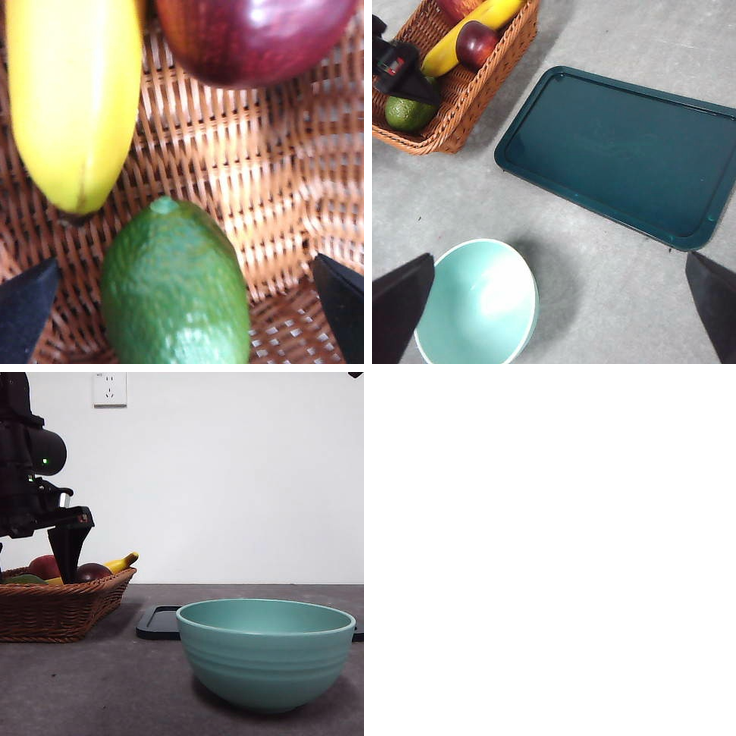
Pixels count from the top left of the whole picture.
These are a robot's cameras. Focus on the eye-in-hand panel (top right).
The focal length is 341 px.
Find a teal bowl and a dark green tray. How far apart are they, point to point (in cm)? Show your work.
Teal bowl: at (474, 303), depth ≈ 36.6 cm
Dark green tray: at (630, 151), depth ≈ 38.6 cm
Offset in the image plane ≈ 23.7 cm
Depth offset = 38.6 − 36.6 = 2.0 cm
Straight-line distance = √(offset in the image plane² + depth offset²) = √(23.7² + 2.0²) = 23.8 cm
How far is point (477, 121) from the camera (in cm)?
47.9
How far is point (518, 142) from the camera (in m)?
0.44
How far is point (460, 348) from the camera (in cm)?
32.6
